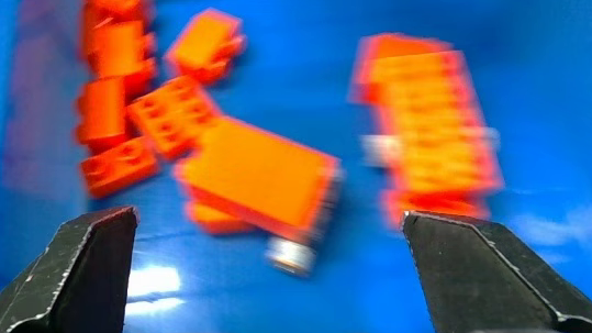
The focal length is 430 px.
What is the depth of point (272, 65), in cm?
20.3
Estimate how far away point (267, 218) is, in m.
0.152
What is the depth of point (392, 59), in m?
0.183
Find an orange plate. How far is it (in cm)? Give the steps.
Location: (252, 174)
Opposite edges: (198, 151), (322, 203)
Size in pixels = sqrt((322 - 198)^2 + (203 - 151)^2) = 134 px
Physical size: about 4.9 cm
Depth = focal length * physical size / size in pixels = 430 * 4.9 / 134 = 15.7 cm
